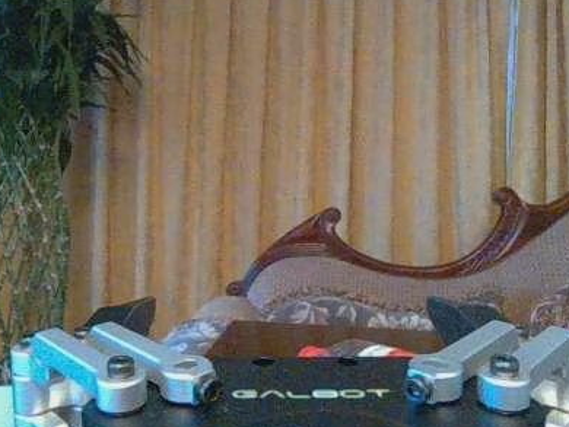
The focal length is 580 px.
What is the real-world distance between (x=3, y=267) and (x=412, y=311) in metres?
1.390

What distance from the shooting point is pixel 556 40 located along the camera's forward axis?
91.40 inches

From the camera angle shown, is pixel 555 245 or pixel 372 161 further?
pixel 372 161

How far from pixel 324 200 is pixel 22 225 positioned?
117.9cm

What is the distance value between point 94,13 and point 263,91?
0.806 m

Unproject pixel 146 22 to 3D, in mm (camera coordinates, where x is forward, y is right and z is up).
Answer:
(2467, -609, 847)

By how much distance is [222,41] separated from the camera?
8.008ft

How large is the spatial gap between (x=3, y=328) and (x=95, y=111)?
1.013 m

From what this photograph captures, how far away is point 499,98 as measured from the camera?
7.641 ft

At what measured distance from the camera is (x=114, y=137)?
2.507 m

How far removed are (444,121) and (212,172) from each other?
39.34 inches

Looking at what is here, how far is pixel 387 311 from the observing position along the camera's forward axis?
5.547ft

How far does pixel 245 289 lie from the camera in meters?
1.917

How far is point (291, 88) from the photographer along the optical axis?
242.1cm

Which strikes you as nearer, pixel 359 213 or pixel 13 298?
pixel 13 298

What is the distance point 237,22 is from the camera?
2.430 meters

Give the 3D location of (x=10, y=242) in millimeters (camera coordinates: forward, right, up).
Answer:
(1973, -954, -101)

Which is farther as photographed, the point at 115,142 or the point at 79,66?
the point at 115,142

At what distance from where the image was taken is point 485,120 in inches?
91.84

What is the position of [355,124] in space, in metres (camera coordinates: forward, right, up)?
(2.409, 0.297, 0.377)

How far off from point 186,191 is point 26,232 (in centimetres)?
75.3
